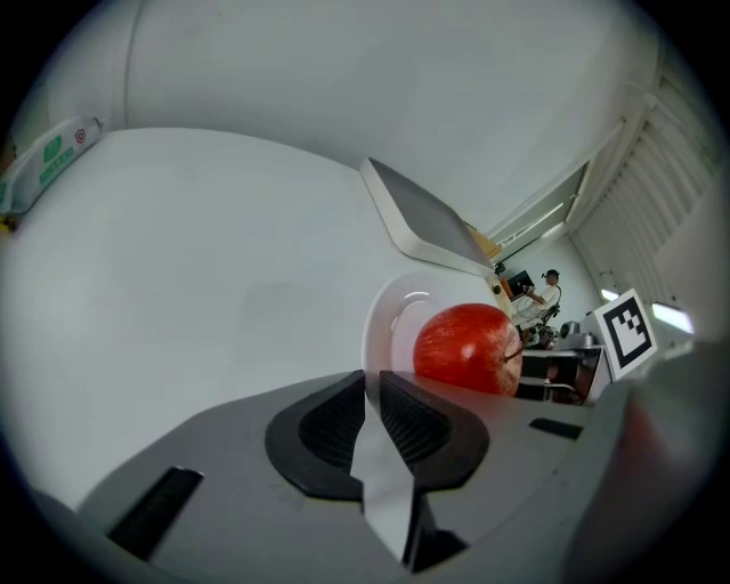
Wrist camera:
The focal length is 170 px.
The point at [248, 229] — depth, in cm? 13.3
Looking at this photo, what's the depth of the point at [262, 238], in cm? 13.8
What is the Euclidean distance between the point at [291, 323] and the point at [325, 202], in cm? 16.9
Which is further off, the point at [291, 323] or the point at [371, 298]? point at [371, 298]
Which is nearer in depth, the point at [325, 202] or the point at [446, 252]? point at [325, 202]
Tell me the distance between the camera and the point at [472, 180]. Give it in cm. 64.2
